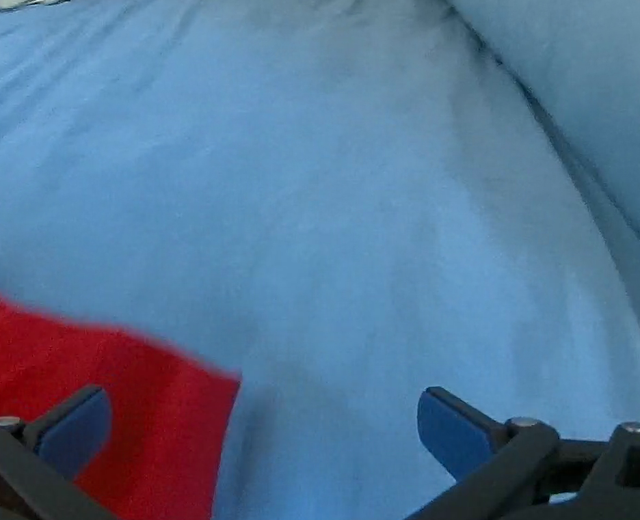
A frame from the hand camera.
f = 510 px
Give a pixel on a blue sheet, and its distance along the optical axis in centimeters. x=322, y=158, 33.3 centimetres
